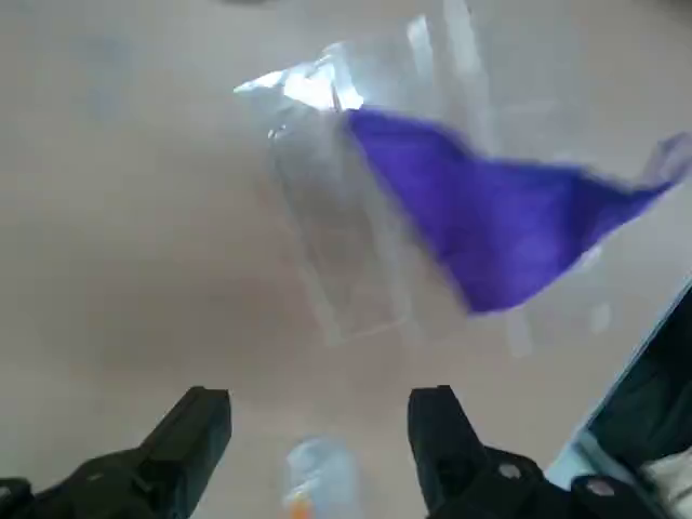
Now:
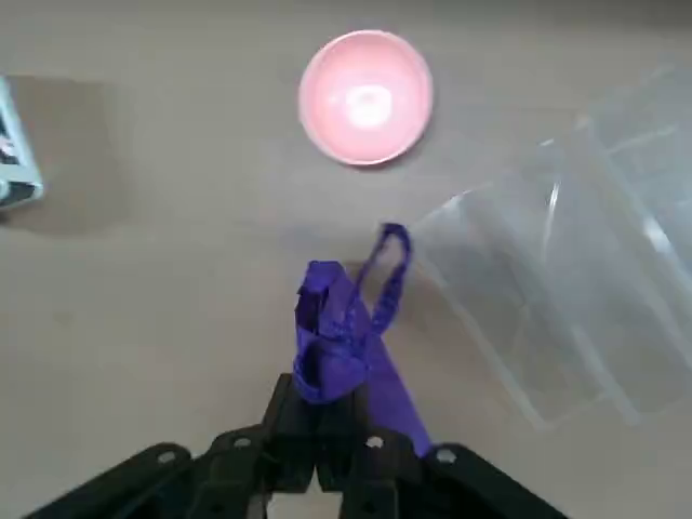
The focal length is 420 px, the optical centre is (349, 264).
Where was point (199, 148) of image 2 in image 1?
out of view
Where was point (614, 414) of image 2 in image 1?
[399, 348]
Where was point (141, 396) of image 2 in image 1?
out of view
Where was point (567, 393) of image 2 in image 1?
[362, 319]
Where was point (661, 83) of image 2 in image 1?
[539, 25]
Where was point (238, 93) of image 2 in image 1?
out of view
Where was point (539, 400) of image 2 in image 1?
[333, 321]
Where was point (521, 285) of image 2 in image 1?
[347, 199]
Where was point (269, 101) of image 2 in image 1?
out of view
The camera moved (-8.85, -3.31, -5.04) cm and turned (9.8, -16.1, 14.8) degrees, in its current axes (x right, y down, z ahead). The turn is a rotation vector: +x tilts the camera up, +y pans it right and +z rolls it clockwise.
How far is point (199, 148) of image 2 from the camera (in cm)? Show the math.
Same point in image 1: out of view, so can't triangulate
Depth by eye ~ 51.6 cm
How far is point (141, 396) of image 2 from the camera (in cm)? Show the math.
Same point in image 1: out of view, so can't triangulate
Depth by eye ~ 57.9 cm
